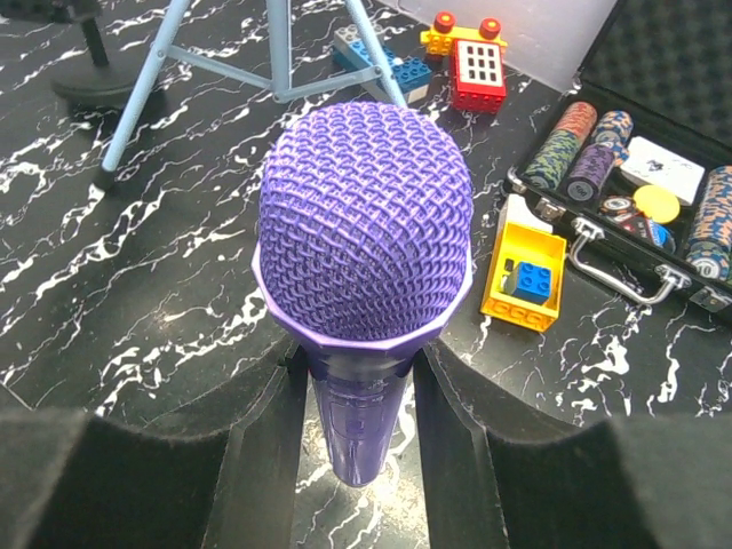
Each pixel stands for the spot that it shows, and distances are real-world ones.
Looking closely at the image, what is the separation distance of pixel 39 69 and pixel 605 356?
726mm

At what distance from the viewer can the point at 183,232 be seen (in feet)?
1.477

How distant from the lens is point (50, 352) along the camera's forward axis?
37.5 cm

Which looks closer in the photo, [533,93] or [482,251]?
[482,251]

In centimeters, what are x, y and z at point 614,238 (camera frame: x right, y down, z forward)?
(25.8, -4.2, 46.4)

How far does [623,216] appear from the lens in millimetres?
498

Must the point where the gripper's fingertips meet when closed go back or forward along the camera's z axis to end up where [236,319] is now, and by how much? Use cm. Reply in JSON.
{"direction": "forward", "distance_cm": 26.0}

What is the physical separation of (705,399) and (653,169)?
0.901 feet

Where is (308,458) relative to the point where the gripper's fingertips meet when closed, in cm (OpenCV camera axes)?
(-4.5, 12.2, 20.6)

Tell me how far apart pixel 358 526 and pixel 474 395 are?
296mm

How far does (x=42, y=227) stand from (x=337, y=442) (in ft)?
1.387

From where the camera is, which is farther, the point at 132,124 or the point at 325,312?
the point at 132,124

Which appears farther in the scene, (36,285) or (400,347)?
(36,285)

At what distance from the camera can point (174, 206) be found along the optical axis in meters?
0.465

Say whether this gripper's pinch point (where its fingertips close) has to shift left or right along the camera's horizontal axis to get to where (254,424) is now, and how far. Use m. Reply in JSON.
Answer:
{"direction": "left", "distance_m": 0.017}

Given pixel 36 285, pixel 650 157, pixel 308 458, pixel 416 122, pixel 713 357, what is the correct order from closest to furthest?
pixel 416 122 < pixel 308 458 < pixel 36 285 < pixel 713 357 < pixel 650 157

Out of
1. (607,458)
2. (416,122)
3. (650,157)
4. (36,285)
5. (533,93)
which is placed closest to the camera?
(607,458)

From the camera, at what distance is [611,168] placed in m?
0.515

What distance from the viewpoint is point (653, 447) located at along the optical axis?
0.106 ft

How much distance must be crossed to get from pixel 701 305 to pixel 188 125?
0.598 meters

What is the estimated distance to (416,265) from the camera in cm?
8.1

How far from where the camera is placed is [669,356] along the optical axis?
43.9cm

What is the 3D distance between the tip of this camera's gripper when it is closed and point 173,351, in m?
0.293

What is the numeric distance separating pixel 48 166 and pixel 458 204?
1.774ft

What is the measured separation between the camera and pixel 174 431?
0.211 ft

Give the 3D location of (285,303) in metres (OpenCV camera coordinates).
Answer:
(-0.016, 0.005, 0.089)

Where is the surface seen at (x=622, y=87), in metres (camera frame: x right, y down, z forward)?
(0.328, -0.246, 0.569)
